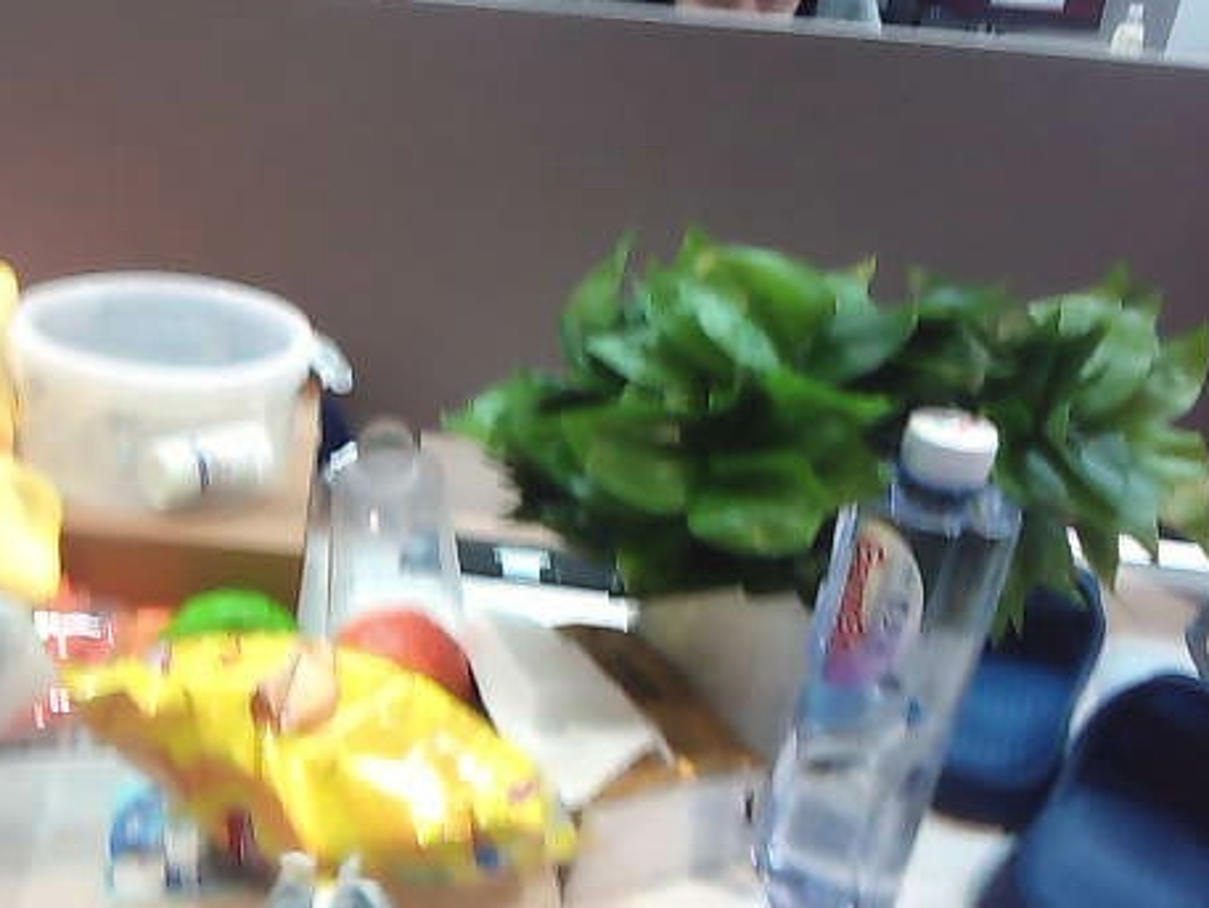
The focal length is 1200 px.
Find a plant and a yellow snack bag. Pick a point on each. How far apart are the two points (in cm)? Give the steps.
Plant: pixel (739, 387), depth: about 46.7 cm
Yellow snack bag: pixel (297, 745), depth: about 43.6 cm
Gap across the image: about 21.3 cm
Depth gap = 46.7 - 43.6 = 3.1 cm
Distance = sqrt(gap across the image^2 + depth gap^2) = sqrt(21.3^2 + 3.1^2) = 21.5 cm
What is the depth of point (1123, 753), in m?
0.595
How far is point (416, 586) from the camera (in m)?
0.678
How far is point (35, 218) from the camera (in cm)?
81.6
